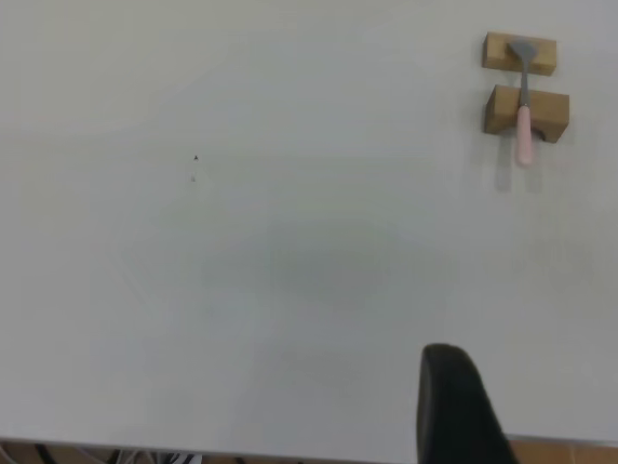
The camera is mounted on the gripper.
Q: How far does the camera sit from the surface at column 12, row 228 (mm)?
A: 538 mm
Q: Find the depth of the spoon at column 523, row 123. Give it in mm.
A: 551 mm
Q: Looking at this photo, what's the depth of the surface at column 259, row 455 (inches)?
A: 18.1 in
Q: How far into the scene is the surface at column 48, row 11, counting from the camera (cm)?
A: 64.8 cm
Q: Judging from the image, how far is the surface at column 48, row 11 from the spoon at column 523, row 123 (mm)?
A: 457 mm
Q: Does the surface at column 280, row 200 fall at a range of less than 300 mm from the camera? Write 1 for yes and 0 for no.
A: 0
